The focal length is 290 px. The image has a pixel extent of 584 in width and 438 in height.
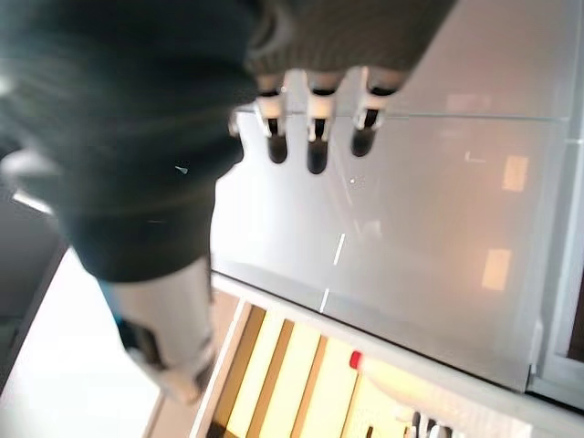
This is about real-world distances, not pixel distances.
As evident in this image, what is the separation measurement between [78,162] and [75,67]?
0.63 inches

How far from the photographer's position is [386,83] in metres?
0.11

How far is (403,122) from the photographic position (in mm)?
547

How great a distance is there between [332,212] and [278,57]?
0.48 meters

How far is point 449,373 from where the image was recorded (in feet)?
1.26

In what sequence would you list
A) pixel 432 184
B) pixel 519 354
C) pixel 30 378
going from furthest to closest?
pixel 30 378
pixel 432 184
pixel 519 354

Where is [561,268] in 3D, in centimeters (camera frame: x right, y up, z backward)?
(41.8, -5.3, -42.4)

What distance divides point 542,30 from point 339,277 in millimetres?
568

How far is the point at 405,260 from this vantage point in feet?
1.55

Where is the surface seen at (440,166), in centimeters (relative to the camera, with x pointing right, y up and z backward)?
(27.8, 11.6, -50.0)

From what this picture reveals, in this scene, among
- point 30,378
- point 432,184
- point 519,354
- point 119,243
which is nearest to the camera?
point 119,243

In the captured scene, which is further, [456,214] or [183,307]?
[456,214]

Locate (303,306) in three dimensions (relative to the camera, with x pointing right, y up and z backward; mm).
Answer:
(42, -128, -502)

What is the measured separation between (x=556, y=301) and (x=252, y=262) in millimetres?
484

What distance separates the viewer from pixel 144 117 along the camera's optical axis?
50 mm

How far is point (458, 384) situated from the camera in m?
0.37

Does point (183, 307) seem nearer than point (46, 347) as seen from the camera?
Yes

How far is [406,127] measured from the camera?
543 millimetres

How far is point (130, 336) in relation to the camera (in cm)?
7.5

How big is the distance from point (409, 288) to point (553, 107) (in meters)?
0.38

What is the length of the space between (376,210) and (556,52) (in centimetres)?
40.7

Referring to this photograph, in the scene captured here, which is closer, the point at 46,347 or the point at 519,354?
the point at 519,354

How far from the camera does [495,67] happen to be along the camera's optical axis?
514mm
